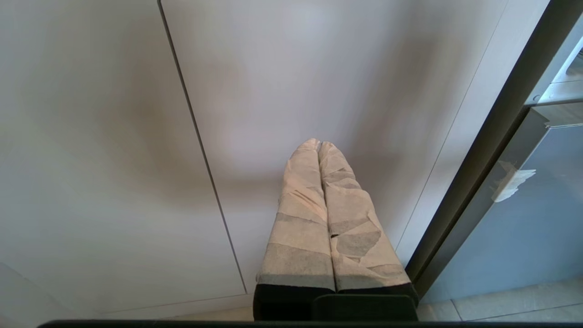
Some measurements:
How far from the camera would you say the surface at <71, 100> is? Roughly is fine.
The camera is 39 cm from the surface at <71, 100>.

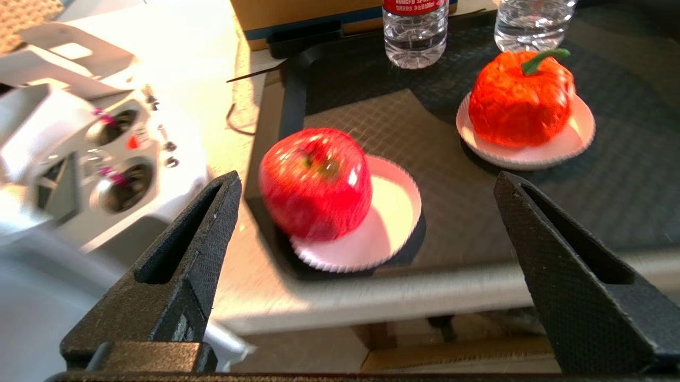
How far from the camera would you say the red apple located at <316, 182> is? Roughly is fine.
The camera is 23 cm from the red apple located at <316, 182>.

